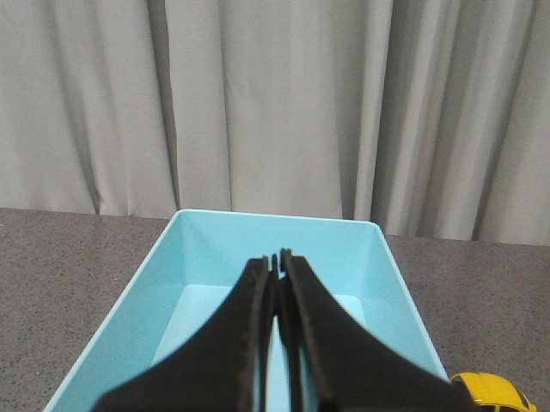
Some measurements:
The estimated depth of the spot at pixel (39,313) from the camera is 47 cm.
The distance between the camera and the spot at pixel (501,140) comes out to 68 cm.
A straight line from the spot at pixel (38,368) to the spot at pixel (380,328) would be 33 cm long.
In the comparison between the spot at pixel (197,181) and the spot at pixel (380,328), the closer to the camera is the spot at pixel (380,328).
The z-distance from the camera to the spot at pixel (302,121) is 65 cm.
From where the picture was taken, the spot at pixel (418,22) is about 60 cm away.
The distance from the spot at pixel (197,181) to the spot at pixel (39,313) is 29 cm.
